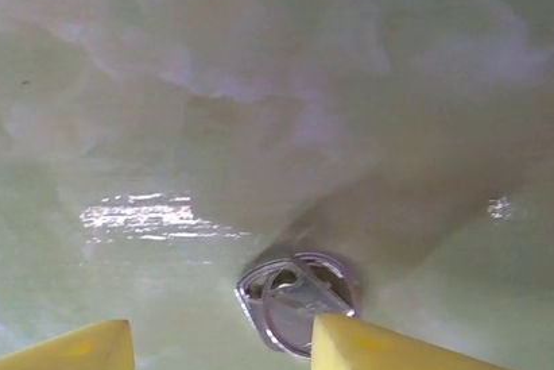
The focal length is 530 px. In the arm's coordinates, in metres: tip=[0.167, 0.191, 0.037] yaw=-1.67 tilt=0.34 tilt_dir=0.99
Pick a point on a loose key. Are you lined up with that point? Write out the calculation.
Loose key: pixel (297, 299)
Where the gripper would land: (257, 267)
Offset right in the image ≈ 0.009 m
Offset up in the image ≈ -0.006 m
Image right, in the arm's axes = (cos(yaw), sin(yaw)) = (cos(-1.67), sin(-1.67)) = (-0.099, -0.995)
Image up, in the arm's axes = (-sin(yaw), cos(yaw)) = (0.995, -0.099)
Move = offset right × image right + offset up × image up = 0.009 × (-0.099, -0.995) + (-0.006) × (0.995, -0.099) = (-0.007, -0.008) m
Goal = tip + move = (0.167, 0.191) + (-0.007, -0.008) = (0.160, 0.183) m
Distance to move = √((-0.007)² + (-0.008)²) = 0.011 m
Lined up (within 0.02 m)? 0.011 < 0.02, so yes
